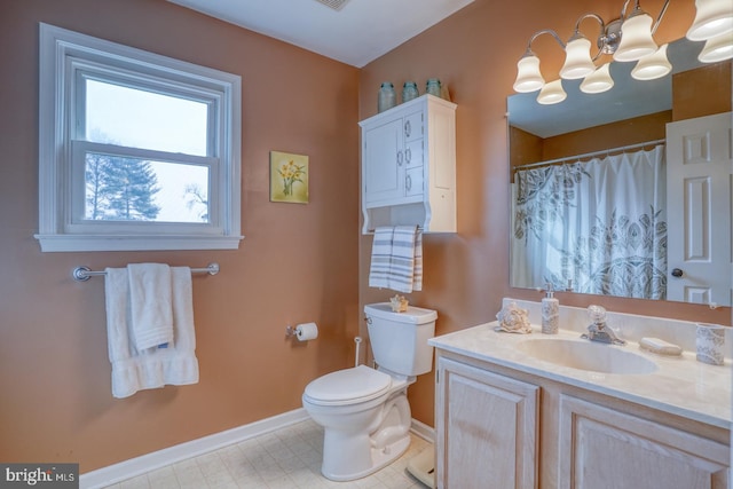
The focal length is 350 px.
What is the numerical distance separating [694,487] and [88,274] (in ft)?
7.55

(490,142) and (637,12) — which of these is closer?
(637,12)

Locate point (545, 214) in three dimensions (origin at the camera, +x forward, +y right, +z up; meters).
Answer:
(1.63, 0.83, 0.14)

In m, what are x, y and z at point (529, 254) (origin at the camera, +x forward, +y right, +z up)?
(1.67, 0.77, -0.05)

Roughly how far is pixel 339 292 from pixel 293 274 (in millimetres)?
391

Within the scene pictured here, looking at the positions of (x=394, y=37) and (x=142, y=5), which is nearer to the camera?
(x=142, y=5)

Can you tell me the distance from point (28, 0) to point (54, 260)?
116 cm

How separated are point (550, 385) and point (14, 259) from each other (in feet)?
7.22

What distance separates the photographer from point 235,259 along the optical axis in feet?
6.95

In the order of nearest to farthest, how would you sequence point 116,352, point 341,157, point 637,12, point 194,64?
point 637,12 → point 116,352 → point 194,64 → point 341,157

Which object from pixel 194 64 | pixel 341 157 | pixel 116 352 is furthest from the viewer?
pixel 341 157

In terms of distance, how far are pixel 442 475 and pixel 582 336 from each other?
0.79 meters

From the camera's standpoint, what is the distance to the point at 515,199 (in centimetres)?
172

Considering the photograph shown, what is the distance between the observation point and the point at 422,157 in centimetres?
189

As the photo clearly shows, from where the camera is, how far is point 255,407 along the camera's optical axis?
2.20 m

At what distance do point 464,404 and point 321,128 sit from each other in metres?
1.95

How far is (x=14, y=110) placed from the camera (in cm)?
155

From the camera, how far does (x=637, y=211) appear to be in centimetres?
134

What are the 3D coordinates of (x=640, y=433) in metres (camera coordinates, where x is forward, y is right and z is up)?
(0.91, 0.71, -0.49)

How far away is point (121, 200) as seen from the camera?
5.97 ft

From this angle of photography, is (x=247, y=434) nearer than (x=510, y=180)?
No

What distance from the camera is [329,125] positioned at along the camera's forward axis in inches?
99.1

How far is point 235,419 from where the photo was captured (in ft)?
6.98
